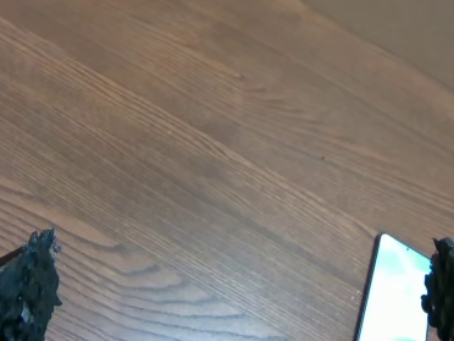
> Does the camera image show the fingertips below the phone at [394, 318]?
No.
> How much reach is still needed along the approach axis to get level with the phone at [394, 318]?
I'd say 21.5 cm.
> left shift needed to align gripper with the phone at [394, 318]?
No
